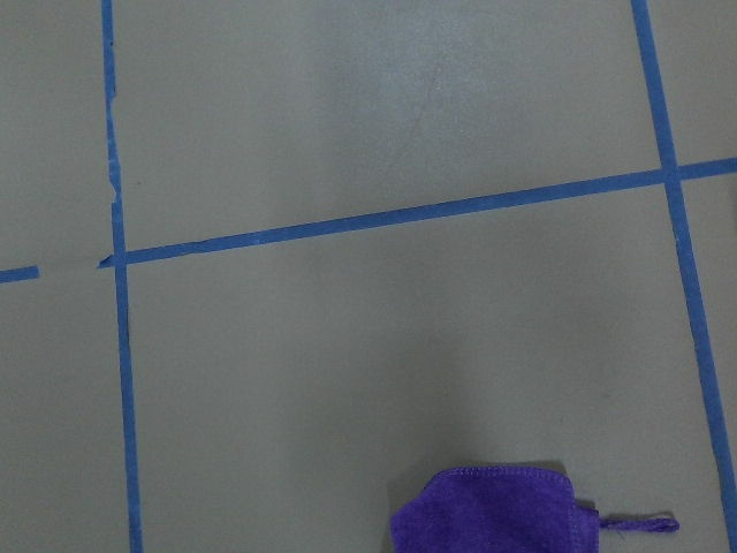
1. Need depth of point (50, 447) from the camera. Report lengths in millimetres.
408 millimetres
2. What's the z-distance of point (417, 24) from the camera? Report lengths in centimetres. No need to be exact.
39 centimetres
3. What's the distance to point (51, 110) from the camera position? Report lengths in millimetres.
436 millimetres
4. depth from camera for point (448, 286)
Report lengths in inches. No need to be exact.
15 inches
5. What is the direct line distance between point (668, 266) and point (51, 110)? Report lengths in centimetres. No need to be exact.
48 centimetres
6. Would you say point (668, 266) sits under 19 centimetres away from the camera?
No
